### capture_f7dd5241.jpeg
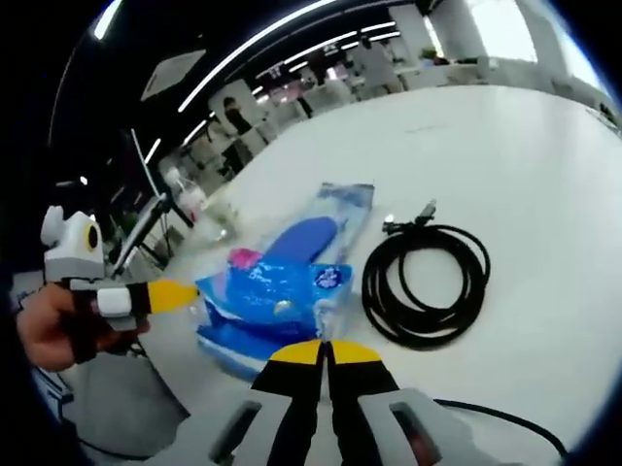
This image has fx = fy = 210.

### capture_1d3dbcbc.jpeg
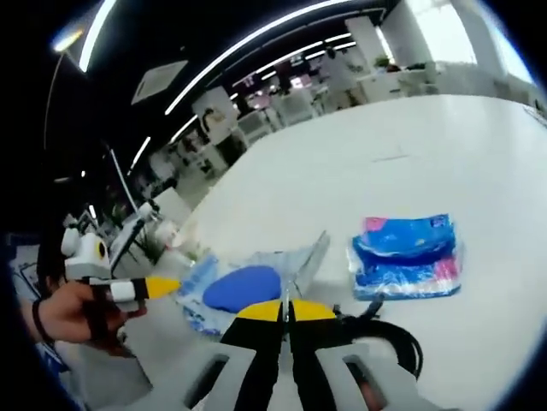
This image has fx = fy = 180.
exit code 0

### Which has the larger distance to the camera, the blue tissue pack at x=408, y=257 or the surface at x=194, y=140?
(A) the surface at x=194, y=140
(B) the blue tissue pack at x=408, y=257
A

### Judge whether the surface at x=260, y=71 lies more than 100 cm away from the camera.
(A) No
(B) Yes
B

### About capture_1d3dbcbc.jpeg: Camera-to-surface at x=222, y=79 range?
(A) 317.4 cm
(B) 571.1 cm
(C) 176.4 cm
A

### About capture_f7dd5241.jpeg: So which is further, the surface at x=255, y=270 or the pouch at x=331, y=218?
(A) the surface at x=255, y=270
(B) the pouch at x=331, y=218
B

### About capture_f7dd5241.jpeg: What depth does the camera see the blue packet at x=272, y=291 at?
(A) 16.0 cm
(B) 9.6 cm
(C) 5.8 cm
A

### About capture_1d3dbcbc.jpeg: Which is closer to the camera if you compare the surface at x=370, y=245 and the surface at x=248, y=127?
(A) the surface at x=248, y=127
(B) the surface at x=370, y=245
B

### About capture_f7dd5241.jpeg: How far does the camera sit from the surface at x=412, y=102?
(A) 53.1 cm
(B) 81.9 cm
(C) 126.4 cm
A

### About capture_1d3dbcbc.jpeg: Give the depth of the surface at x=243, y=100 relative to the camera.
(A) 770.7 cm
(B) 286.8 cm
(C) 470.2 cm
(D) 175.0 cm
B

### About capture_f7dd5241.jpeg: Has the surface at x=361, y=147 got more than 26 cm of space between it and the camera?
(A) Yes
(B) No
A

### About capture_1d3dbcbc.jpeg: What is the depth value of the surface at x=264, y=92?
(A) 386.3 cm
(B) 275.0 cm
B

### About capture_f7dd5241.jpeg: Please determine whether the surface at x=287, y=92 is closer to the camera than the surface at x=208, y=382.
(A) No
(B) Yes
A

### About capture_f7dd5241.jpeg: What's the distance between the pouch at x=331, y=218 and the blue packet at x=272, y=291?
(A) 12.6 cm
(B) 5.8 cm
A

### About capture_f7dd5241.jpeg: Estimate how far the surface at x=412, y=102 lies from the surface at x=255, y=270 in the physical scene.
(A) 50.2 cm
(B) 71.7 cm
B

